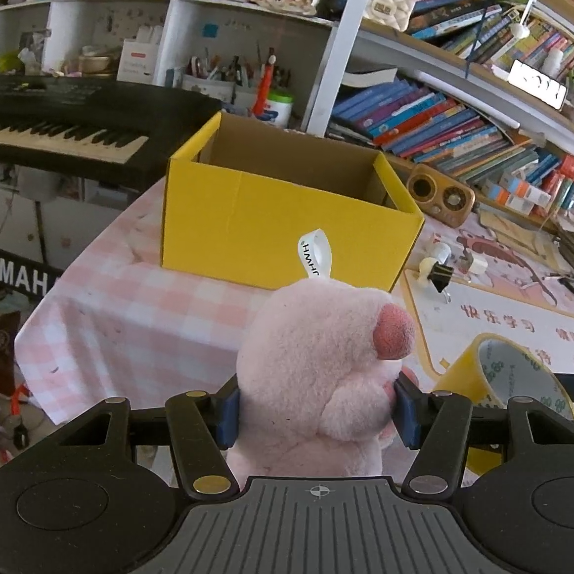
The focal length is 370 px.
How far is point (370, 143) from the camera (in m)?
0.803
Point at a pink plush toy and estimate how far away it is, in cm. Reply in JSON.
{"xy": [320, 367], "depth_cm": 11.5}
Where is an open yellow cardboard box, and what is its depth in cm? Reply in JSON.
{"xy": [281, 222], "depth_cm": 32.6}
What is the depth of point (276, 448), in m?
0.114
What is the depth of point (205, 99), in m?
0.704
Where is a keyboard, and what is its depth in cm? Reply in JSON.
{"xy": [39, 128], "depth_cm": 50.4}
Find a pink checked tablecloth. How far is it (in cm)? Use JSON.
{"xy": [132, 321], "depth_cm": 28.7}
